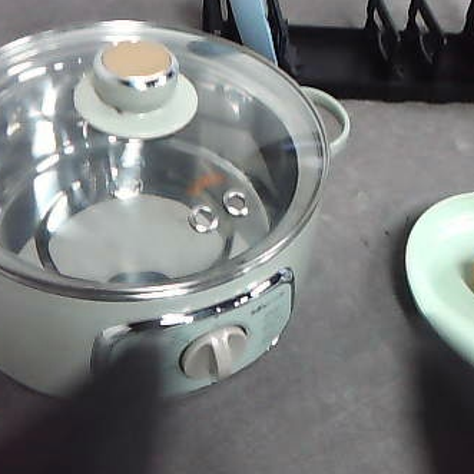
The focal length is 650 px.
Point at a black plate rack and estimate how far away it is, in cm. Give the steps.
Position in the image: (378, 60)
Endpoints: (423, 100), (429, 8)
Span in the image = sqrt((429 - 423)^2 + (100 - 8)^2) = 92 px
True span ≈ 10.2 cm
Distance from the camera = focal length * true span / span in the image = 650 * 10.2 / 92 = 72.1 cm
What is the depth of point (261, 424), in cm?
43.1
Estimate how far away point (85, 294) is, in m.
0.33
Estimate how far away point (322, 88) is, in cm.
68.5
